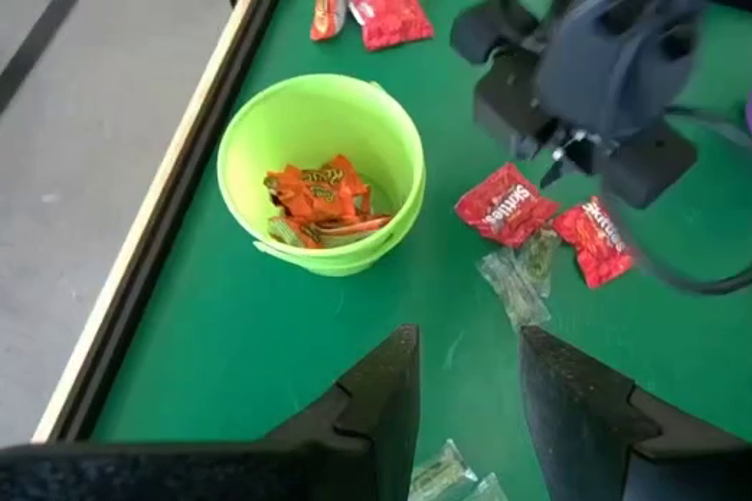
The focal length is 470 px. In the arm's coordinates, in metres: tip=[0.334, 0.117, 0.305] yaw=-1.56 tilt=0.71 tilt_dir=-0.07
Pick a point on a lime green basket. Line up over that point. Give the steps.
Lime green basket: pixel (320, 115)
Going straight down, the gripper lands at: (419, 414)
Offset right in the image ≈ -0.087 m
Offset up in the image ≈ 0.233 m
Image right, in the arm's axes = (cos(yaw), sin(yaw)) = (cos(-1.56), sin(-1.56)) = (0.011, -1.000)
Image up, in the arm's axes = (-sin(yaw), cos(yaw)) = (1.000, 0.011)
Move = offset right · image right + offset up · image up = -0.087 · (0.011, -1.000) + 0.233 · (1.000, 0.011) = (0.232, 0.090) m
New position = tip + move = (0.334, 0.117) + (0.232, 0.090) = (0.566, 0.207) m
Distance to move = √(0.232² + 0.090²) = 0.249 m
Lined up before moving (within 0.02 m)? 0.249 ≥ 0.02, so no
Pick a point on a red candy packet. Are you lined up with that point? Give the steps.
Red candy packet: pixel (503, 208)
Going straight down, the gripper lands at: (419, 414)
Offset right in the image ≈ 0.080 m
Offset up in the image ≈ 0.190 m
Image right, in the arm's axes = (cos(yaw), sin(yaw)) = (cos(-1.56), sin(-1.56)) = (0.011, -1.000)
Image up, in the arm's axes = (-sin(yaw), cos(yaw)) = (1.000, 0.011)
Move = offset right · image right + offset up · image up = 0.080 · (0.011, -1.000) + 0.190 · (1.000, 0.011) = (0.191, -0.078) m
New position = tip + move = (0.334, 0.117) + (0.191, -0.078) = (0.525, 0.039) m
Distance to move = √(0.191² + (-0.078)²) = 0.206 m
Lined up (within 0.02 m)? 0.206 ≥ 0.02, so no
